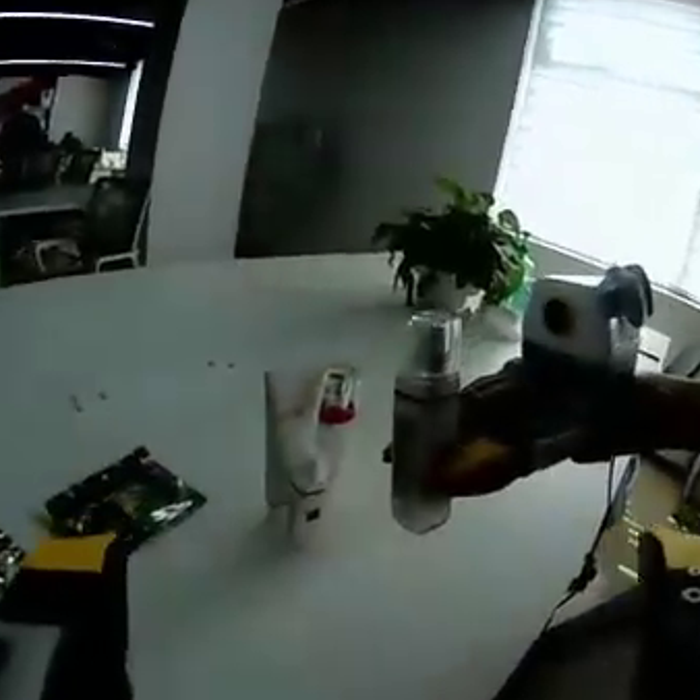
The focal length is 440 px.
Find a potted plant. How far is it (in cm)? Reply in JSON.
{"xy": [454, 253], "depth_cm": 104.5}
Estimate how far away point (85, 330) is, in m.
0.67
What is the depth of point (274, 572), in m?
0.35
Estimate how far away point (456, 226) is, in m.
1.04
